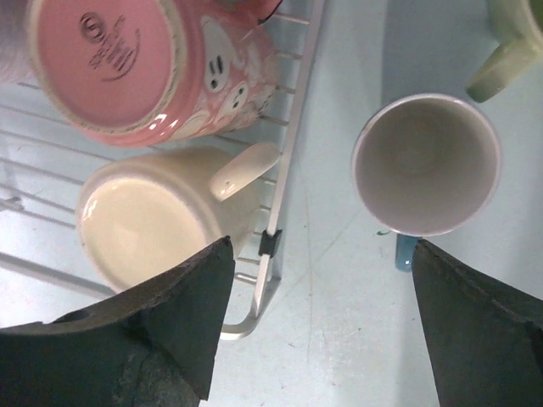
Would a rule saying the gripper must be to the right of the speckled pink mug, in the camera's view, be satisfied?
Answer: yes
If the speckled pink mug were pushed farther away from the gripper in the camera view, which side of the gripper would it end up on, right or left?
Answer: left
